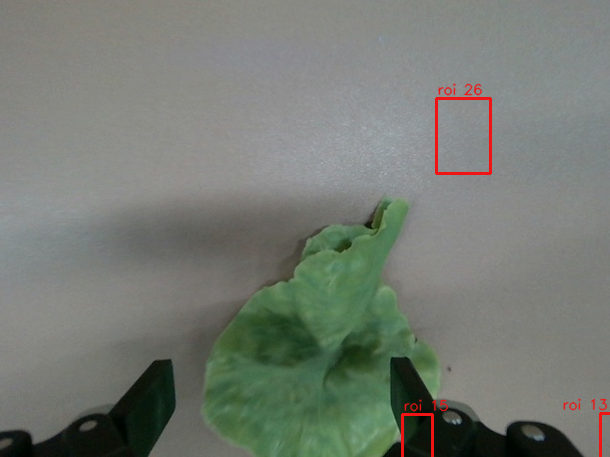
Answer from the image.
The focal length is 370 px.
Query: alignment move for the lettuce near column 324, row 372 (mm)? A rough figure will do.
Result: Right by 20 millimetres, then down by 17 millimetres
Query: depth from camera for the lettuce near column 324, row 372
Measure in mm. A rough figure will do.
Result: 189 millimetres
